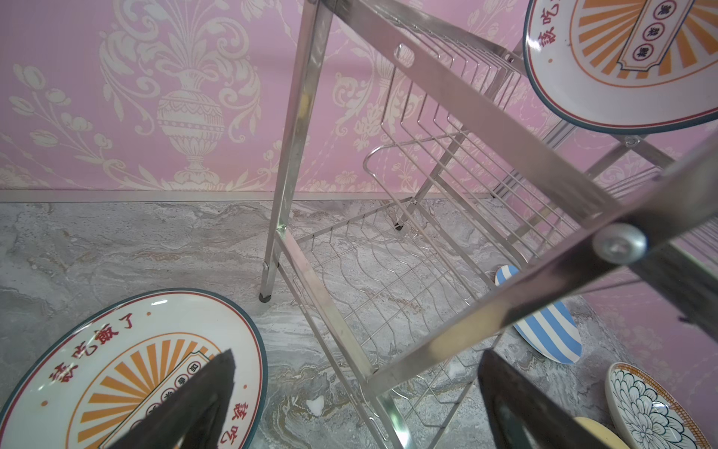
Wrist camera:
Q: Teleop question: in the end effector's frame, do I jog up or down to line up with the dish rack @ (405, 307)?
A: Move the gripper down.
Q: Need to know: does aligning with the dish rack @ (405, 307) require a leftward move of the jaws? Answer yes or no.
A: No
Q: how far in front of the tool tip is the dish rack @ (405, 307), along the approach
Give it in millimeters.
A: 259 millimeters from the fingertips.
